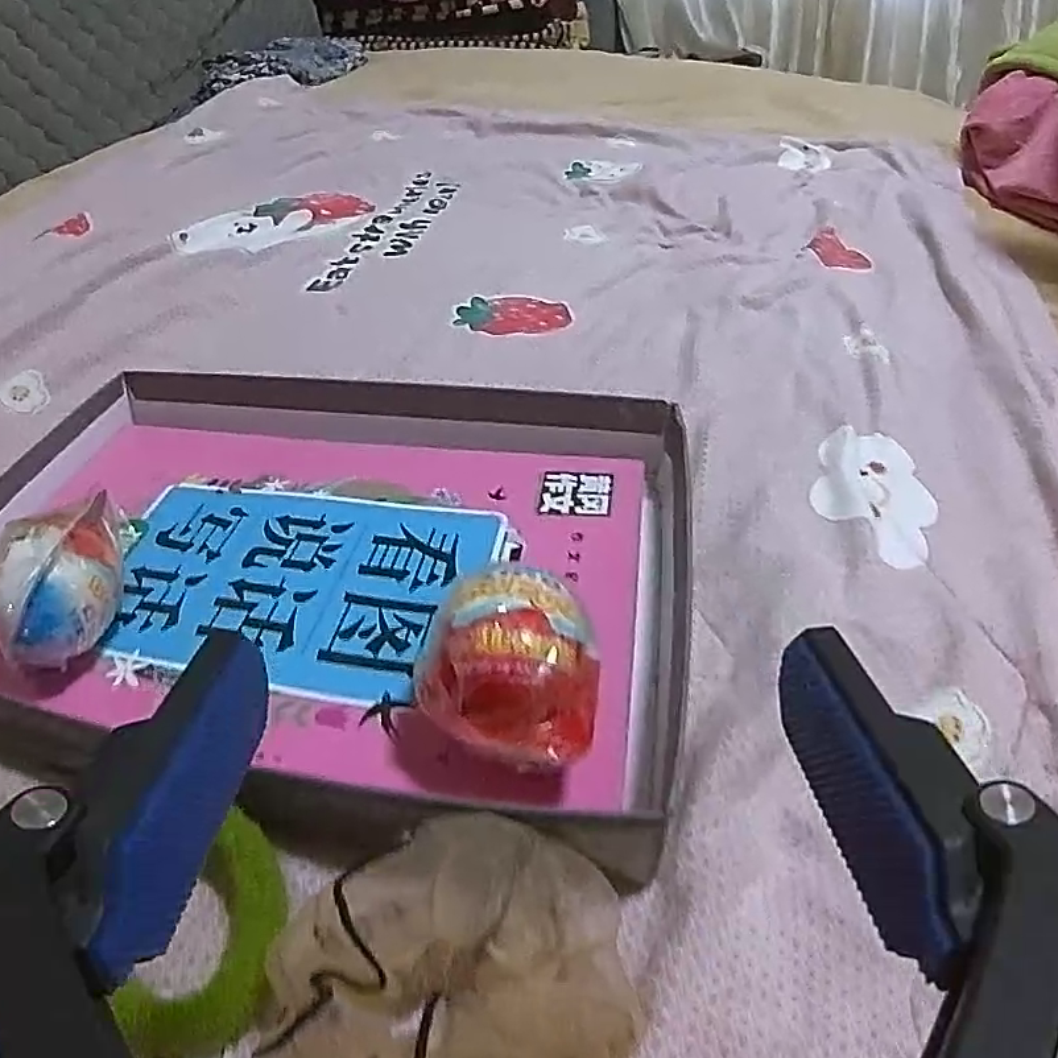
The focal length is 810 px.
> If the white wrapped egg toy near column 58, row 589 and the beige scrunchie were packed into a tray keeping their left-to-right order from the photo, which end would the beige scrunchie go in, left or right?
Right
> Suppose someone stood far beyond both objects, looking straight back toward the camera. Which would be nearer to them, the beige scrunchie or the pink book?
The pink book
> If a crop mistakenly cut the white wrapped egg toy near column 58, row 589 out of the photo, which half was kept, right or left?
Right
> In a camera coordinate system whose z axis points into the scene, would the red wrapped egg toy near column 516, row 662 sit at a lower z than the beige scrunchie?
No
